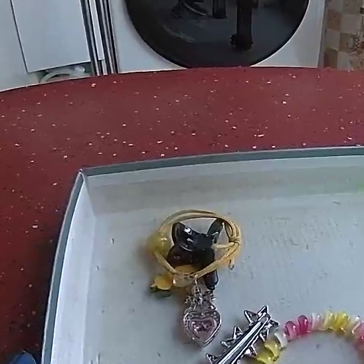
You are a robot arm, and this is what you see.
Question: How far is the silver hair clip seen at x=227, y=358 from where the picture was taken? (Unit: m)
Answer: 0.165 meters.

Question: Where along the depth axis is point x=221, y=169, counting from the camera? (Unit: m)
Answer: 0.241 meters.

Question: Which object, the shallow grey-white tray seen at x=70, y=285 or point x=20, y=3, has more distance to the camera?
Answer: Point x=20, y=3.

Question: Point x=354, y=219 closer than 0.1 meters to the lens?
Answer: No.

